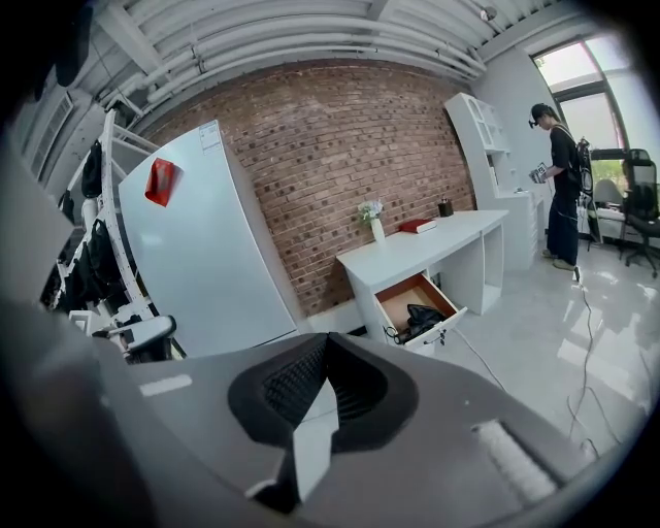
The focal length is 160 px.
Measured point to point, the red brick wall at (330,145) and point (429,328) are 131 cm apart.
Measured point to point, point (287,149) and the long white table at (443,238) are 121 cm apart.
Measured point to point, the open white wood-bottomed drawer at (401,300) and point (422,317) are 20 cm apart.
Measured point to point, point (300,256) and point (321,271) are 20 cm apart.
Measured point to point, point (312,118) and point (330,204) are 73 cm apart.
